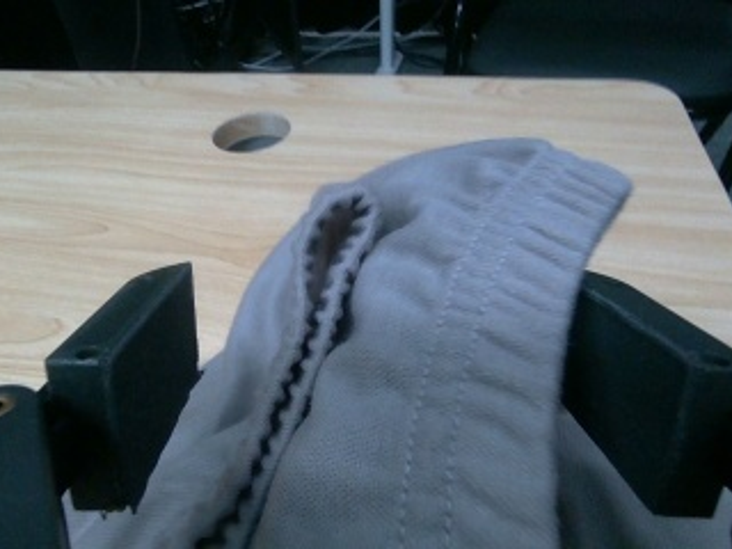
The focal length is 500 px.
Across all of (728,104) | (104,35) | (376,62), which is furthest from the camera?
(376,62)

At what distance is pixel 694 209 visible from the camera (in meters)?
0.237

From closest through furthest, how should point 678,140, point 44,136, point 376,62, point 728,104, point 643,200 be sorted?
point 643,200 < point 678,140 < point 44,136 < point 728,104 < point 376,62

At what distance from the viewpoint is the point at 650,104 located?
1.005 ft

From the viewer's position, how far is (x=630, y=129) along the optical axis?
287mm

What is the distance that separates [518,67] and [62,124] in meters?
0.613

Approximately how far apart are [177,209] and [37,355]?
10.0 centimetres

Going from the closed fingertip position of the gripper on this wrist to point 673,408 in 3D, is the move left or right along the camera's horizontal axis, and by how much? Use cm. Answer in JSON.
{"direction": "right", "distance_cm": 4.3}

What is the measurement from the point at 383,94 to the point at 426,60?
155.2 centimetres

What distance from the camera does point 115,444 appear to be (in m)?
0.066

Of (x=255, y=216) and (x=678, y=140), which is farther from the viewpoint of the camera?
(x=678, y=140)

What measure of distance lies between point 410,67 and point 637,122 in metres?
1.546

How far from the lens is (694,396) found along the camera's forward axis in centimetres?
6.8

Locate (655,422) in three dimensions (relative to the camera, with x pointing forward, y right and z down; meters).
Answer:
(0.074, 0.040, 0.021)

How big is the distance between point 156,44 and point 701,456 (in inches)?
60.21

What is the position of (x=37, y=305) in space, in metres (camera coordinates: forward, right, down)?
(0.208, -0.146, 0.014)

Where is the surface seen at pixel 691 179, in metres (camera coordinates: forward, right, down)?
(0.253, 0.155, -0.046)

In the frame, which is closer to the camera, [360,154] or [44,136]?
[360,154]

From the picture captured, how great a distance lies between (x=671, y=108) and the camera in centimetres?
30.1

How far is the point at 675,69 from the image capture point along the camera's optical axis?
0.696 meters

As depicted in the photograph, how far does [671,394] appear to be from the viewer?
2.78 inches

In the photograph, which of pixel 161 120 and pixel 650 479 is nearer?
pixel 650 479

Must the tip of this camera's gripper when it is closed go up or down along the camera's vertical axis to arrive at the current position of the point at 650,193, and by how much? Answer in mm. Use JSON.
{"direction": "up", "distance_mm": 45}

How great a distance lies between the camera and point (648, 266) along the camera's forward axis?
0.699ft

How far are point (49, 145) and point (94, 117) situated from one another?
0.040 meters

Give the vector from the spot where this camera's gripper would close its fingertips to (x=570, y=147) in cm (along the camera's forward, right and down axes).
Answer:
(16.4, 11.1, -7.4)

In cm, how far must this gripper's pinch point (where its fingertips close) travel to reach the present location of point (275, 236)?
13.1
